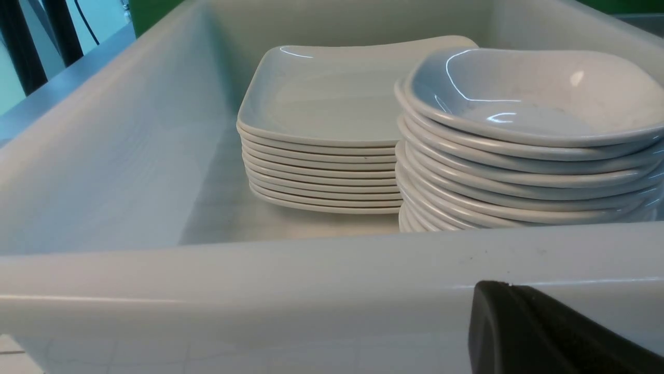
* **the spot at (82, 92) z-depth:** 12.6in
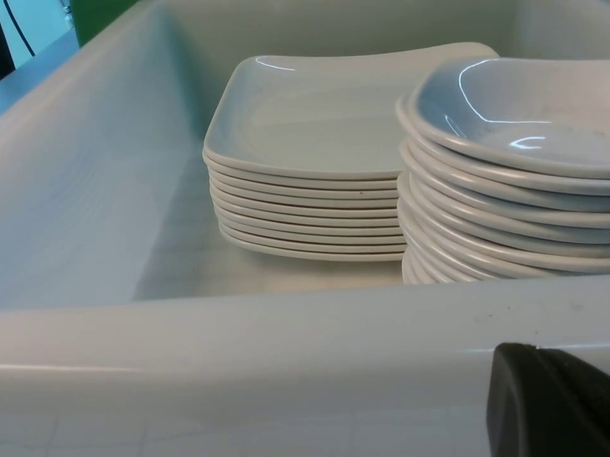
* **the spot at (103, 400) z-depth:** 5.5in
